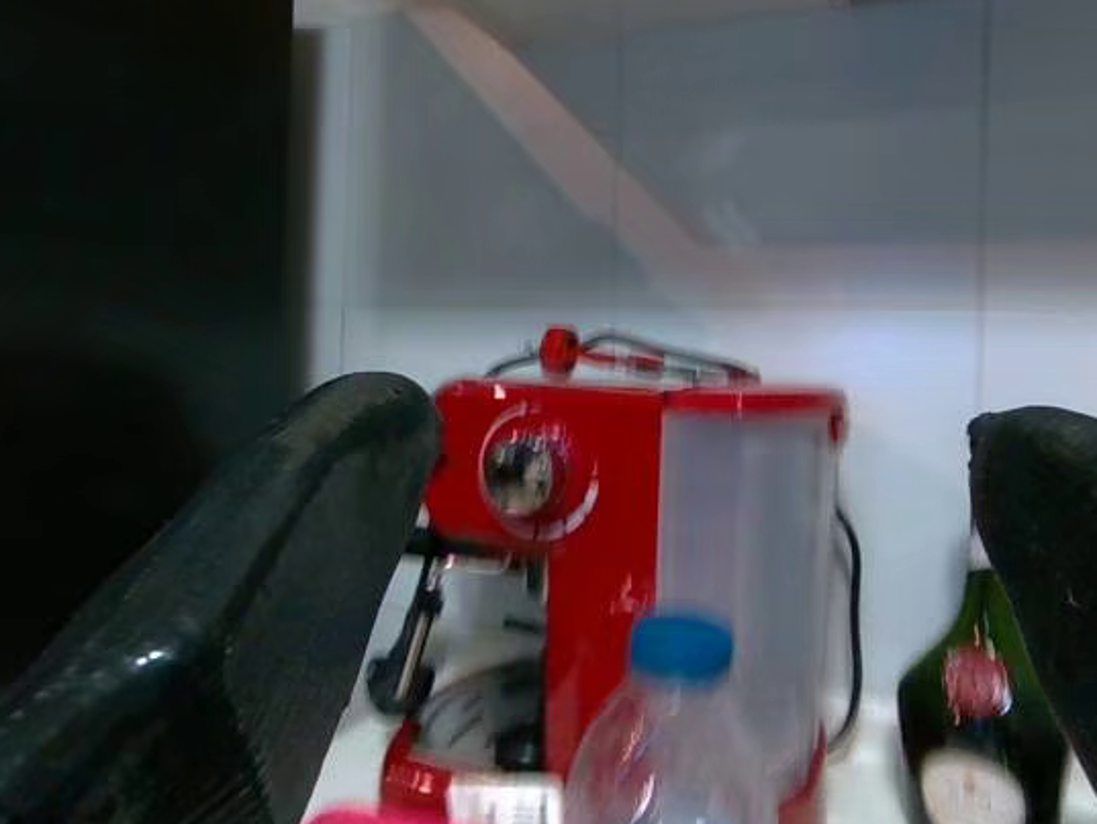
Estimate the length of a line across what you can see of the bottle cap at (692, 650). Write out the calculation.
Real size ≈ 2.9 cm
Endpoints: (630, 650), (732, 650)
Apparent size = 732 − 630 = 102 px
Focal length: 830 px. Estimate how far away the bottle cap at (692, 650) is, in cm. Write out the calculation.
Distance from the camera = focal length × real size ÷ apparent size = 830 × 2.9 ÷ 102 = 23.6 cm
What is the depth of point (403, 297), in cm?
75.1
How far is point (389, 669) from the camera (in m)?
0.53
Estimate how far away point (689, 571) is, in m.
0.43
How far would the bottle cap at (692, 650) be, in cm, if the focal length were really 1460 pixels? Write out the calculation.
Distance from the camera = focal length × real size ÷ apparent size = 1460 × 2.9 ÷ 102 = 41.5 cm
